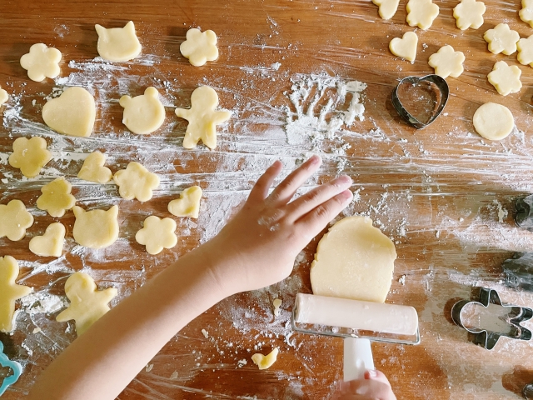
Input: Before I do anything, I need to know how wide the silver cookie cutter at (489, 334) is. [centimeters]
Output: Just about 4.6 centimeters.
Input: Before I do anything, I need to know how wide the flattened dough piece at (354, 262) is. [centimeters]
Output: Just about 6.9 centimeters.
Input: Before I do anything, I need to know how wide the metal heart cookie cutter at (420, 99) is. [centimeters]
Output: Just about 4.7 centimeters.
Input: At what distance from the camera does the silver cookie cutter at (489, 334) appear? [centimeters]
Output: Somewhere near 46.0 centimeters.
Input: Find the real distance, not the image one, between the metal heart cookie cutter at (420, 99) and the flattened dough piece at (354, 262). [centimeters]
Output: The distance is about 14.8 centimeters.
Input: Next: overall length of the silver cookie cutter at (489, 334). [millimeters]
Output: Probably 65 millimeters.
